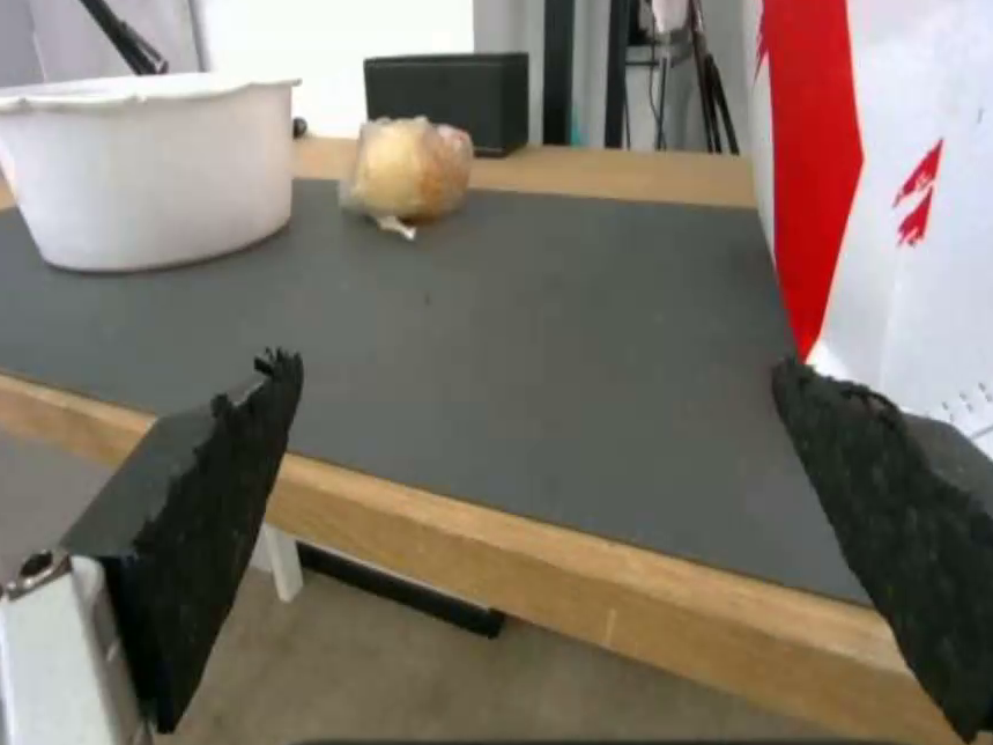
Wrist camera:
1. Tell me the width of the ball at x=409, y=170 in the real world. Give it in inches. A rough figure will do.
4
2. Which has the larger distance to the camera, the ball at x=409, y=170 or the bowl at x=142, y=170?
ball
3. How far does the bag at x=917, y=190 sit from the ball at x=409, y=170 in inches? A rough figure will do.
14
